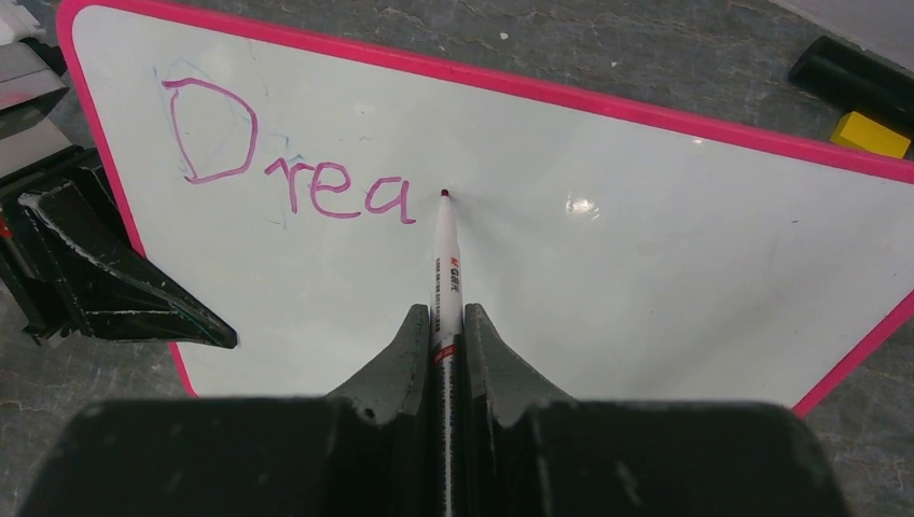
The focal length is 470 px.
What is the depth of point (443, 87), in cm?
16.6
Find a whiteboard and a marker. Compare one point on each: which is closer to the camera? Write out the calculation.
Whiteboard: pixel (687, 242), depth ≈ 18.0 cm
Marker: pixel (448, 298), depth ≈ 13.4 cm
Comparison: 13.4 < 18.0
Answer: marker
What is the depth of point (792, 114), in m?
0.390
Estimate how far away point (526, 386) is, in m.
0.083
